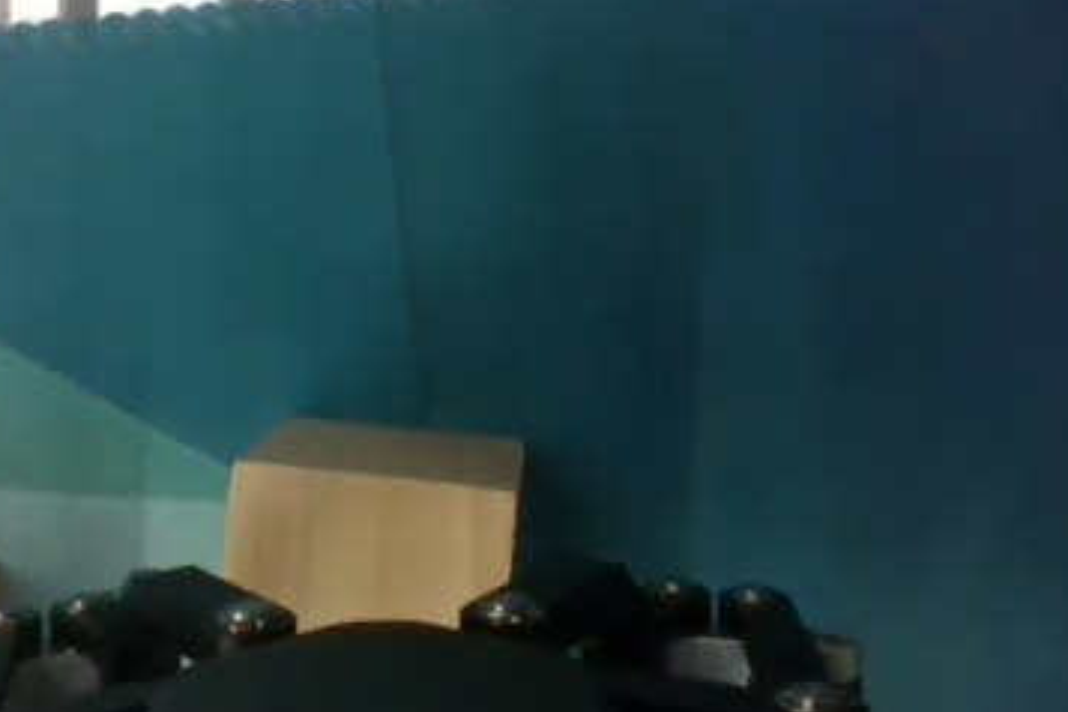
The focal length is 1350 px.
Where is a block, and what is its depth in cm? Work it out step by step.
Pixel: (375, 510)
Opposite edges: (228, 516), (514, 546)
Size in pixels = √((514 − 228)² + (546 − 516)²) = 288 px
Real size ≈ 5.7 cm
Depth = focal length × real size ÷ size in pixels = 1350 × 5.7 ÷ 288 = 26.7 cm
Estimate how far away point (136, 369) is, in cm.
33.1
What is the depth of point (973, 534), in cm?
31.6
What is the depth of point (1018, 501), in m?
0.315
